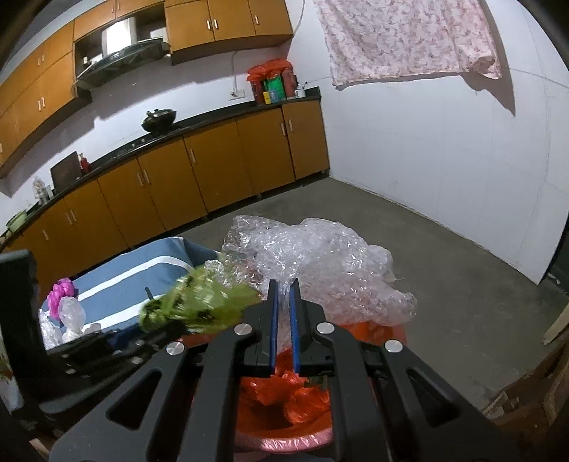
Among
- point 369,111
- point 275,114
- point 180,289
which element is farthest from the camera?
point 275,114

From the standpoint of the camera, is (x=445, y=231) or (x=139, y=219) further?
(x=139, y=219)

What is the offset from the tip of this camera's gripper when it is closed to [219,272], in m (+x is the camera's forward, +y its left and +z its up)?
(0.049, 0.057, 0.002)

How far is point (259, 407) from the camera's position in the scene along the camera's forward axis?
26.9 centimetres

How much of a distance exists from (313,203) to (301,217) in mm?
222

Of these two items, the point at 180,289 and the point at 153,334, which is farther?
the point at 180,289

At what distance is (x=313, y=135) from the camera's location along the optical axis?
177.2 cm

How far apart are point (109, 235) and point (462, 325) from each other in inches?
88.33

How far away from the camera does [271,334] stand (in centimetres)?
7.5

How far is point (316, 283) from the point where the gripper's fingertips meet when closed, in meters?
0.02

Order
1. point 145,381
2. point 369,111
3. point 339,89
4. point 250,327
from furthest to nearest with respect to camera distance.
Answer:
point 339,89 > point 369,111 > point 250,327 > point 145,381

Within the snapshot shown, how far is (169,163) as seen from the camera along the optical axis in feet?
4.54

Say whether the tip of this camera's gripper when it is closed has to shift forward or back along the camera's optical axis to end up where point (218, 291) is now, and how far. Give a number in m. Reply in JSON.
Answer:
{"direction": "forward", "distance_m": 0.042}

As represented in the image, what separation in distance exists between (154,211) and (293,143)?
124.8cm

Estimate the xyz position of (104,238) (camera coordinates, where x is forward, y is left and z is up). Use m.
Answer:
(1.335, 1.470, -0.055)

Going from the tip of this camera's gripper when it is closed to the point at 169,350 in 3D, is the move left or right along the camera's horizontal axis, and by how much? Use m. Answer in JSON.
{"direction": "left", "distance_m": 0.040}

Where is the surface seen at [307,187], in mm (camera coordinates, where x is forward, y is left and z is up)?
(1919, -201, 392)

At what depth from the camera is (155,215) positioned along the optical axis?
4.886ft

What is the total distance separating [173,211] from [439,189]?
1.84m

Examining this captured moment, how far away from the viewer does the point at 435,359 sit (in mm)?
500

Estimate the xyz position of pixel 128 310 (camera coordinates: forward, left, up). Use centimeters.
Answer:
(28.8, 26.9, -13.5)

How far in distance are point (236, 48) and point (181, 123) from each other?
3.026ft

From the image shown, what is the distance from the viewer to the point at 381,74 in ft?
3.21

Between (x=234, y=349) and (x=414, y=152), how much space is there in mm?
1373

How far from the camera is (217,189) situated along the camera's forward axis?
163.6 centimetres

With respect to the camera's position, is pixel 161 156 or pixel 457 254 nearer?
pixel 457 254

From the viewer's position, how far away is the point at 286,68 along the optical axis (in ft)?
5.57
